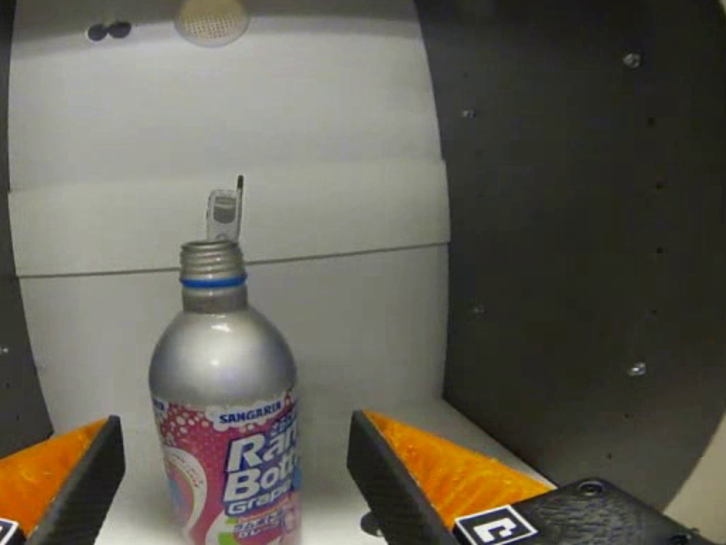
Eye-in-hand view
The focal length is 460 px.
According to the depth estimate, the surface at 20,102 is 253 millimeters from the camera.
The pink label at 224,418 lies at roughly 155 millimeters from the camera.
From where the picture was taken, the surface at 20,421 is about 252 millimeters away.
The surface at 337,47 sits 332 millimeters from the camera.
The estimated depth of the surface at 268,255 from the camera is 341 millimeters.
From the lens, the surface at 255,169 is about 328 millimeters away.
